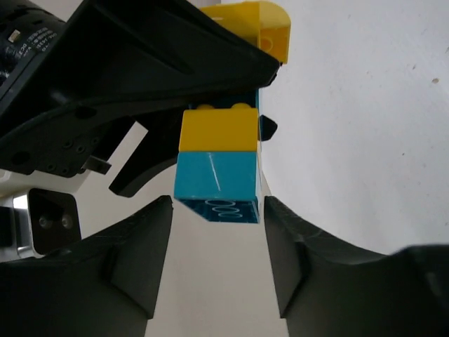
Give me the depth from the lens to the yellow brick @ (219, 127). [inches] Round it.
I'd say 4 inches.
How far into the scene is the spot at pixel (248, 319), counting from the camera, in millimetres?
Close to 576 millimetres.
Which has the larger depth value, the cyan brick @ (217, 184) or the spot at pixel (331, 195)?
I'd go with the spot at pixel (331, 195).
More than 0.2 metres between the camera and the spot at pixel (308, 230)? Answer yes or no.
No.
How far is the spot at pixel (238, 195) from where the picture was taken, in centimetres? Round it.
About 10 centimetres from the camera.
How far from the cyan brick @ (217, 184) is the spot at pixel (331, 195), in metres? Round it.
My estimate is 0.36 metres.
